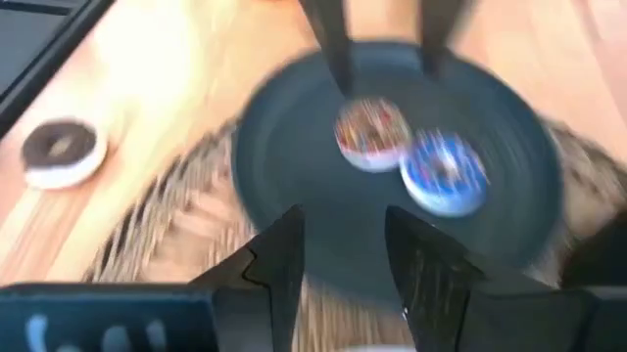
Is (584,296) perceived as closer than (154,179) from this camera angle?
Yes

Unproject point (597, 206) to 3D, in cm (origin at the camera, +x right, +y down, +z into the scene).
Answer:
(18.7, 2.1, 20.9)

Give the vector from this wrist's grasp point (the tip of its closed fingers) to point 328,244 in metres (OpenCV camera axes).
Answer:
(-0.002, 0.021, 0.072)

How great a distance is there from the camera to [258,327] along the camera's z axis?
0.060 metres

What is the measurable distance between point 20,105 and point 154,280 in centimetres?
20.1

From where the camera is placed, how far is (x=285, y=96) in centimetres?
22.0

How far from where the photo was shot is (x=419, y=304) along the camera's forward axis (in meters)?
0.081

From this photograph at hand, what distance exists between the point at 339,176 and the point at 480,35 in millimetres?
216

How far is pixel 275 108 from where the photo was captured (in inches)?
8.49

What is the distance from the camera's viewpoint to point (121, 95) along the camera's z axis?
262mm

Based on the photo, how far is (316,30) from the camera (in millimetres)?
141

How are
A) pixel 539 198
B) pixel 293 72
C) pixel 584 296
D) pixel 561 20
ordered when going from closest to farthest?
pixel 584 296
pixel 539 198
pixel 293 72
pixel 561 20

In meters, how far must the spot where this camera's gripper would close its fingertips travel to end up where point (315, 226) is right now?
0.080

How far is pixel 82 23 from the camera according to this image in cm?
30.8

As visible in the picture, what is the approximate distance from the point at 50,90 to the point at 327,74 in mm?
233

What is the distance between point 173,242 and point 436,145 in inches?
6.73

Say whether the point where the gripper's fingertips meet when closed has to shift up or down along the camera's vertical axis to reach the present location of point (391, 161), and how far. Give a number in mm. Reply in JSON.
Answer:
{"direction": "up", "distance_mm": 27}

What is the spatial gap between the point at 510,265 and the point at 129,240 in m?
0.212

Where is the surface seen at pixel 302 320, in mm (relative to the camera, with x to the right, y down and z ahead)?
(-6, 78, 170)

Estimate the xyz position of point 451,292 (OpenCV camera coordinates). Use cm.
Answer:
(2.9, 2.4, 6.6)

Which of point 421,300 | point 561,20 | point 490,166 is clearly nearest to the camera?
point 421,300

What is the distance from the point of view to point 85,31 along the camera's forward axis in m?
0.307

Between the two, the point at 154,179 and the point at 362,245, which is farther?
the point at 154,179

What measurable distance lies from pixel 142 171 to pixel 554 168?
262 millimetres

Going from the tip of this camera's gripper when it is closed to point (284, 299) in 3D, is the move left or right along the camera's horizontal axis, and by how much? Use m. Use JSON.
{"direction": "left", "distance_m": 0.018}

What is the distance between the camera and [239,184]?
0.179 m

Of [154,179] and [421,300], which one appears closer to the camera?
[421,300]
